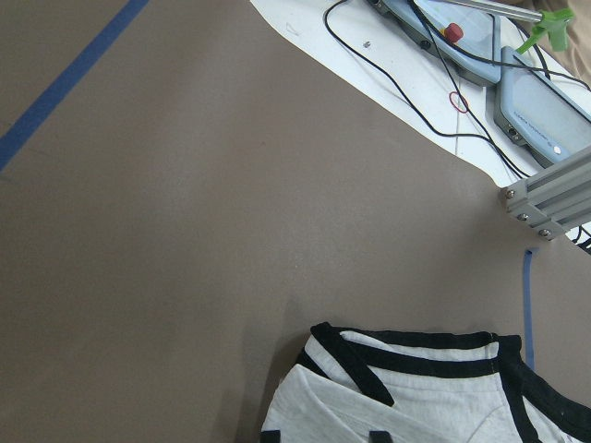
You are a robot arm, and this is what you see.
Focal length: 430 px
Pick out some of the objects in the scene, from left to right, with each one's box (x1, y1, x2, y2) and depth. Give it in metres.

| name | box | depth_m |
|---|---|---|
| white and black shirt | [264, 323, 591, 443] | 0.309 |
| blue-grey electronic device | [368, 0, 501, 86] | 0.760 |
| red button | [443, 23, 464, 43] | 0.675 |
| blue-grey electronic device | [494, 47, 591, 167] | 0.759 |
| green plastic clip | [516, 8, 574, 54] | 0.814 |

